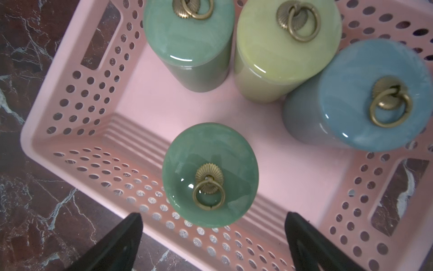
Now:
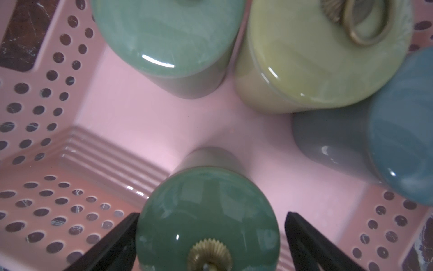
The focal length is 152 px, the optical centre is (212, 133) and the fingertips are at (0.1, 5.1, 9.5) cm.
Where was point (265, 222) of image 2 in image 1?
[249, 162]
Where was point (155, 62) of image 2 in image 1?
[178, 59]
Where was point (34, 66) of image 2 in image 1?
[98, 67]
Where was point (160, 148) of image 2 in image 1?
[176, 129]
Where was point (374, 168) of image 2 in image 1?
[333, 133]
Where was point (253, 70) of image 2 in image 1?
[244, 67]
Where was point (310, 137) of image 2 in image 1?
[294, 120]
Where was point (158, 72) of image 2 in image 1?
[180, 63]
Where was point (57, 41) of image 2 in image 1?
[113, 50]
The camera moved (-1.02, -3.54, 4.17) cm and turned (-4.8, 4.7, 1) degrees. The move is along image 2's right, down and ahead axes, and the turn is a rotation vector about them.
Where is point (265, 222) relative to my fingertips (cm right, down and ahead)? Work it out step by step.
Same point in image 1: (249, 162)
Lens distortion: small
Without the rotation = (249, 162) rotated by (4.8, -4.7, -1) degrees = (236, 148)
Disparity in y = 148 − 222 = -74 px
Pixels from centre = 148 − 133 = 15 px
Depth = (focal length × move down − pixels from centre × move ahead) ÷ disparity = (152 × (-3.54) − 15 × 4.17) ÷ (-74) = (-538.08 − 62.55) ÷ (-74) = -600.63 ÷ (-74) = 8.1 cm
Right of the camera ≈ 2.8 cm
Down from the camera ≈ 4.4 cm
Offset = (right, down, depth) − fingertips = (2.8, 4.4, 8.1) − (0.1, 5.1, 9.5) = (2.7, -0.7, -1.4) cm
Between the fingers? maybe
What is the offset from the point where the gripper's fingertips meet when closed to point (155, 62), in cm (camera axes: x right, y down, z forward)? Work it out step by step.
Same point in image 1: (178, 59)
Lens distortion: small, but non-square pixels can throw off triangulation
Estimated depth ≈ 7.7 cm
Right of the camera ≈ -2.9 cm
Down from the camera ≈ -3.3 cm
Offset = (right, down, depth) − fingertips = (-2.9, -3.3, 7.7) − (0.1, 5.1, 9.5) = (-3.0, -8.4, -1.8) cm
Between the fingers? no
